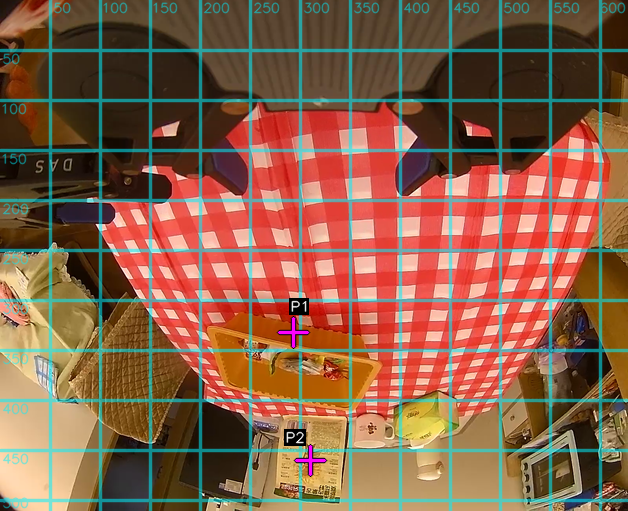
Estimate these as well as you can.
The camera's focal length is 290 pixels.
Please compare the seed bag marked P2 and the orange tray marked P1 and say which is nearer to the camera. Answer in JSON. {"estimate": "orange tray"}
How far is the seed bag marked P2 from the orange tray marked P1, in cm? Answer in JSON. {"estimate_cm": 48.8}
